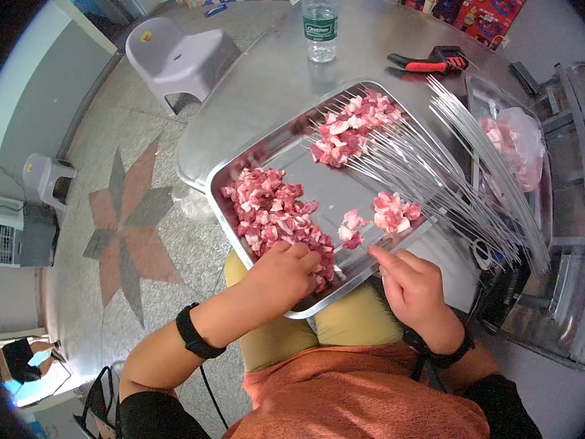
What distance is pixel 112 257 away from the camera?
3.468 feet

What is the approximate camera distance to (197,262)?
3.018 feet

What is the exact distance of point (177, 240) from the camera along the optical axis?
955mm

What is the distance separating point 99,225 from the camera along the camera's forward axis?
45.01 inches

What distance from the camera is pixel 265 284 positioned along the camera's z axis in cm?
22.6

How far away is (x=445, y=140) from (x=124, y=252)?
59.27 inches

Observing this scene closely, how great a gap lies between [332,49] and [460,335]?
57.5cm

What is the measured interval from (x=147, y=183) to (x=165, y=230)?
0.32 metres

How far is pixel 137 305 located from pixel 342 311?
1172 mm

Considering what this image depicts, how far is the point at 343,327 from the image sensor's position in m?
0.37

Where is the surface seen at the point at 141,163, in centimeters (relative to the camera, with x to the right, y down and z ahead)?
(-90.1, -33.3, 108.4)

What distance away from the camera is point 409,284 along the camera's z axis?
0.641 ft

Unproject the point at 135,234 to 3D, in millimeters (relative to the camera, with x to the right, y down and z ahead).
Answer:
(-879, 75, 1029)

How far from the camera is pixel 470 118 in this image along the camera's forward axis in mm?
276

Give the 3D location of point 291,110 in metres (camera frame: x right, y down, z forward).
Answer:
(-0.004, -0.202, 0.382)

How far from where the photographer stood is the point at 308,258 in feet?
0.89
